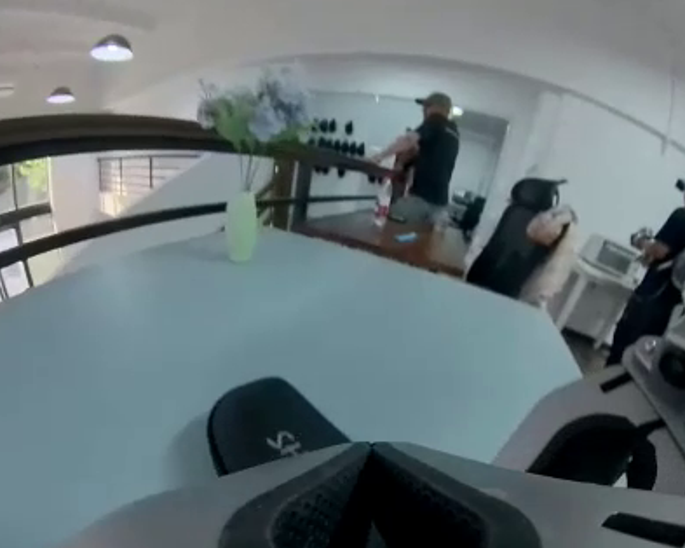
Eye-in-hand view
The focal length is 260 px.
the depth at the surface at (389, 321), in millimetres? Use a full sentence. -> Along the camera's viewing axis, the surface at (389, 321) is 349 mm out.
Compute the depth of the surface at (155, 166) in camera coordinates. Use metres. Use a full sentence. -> The camera is separated from the surface at (155, 166) by 4.078 m.
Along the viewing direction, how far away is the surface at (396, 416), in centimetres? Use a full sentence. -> The surface at (396, 416) has a depth from the camera of 20.2 cm.
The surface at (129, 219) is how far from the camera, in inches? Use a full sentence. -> The z-distance from the camera to the surface at (129, 219) is 20.6 in.
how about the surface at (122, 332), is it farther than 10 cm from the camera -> yes
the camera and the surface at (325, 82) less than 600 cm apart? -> yes
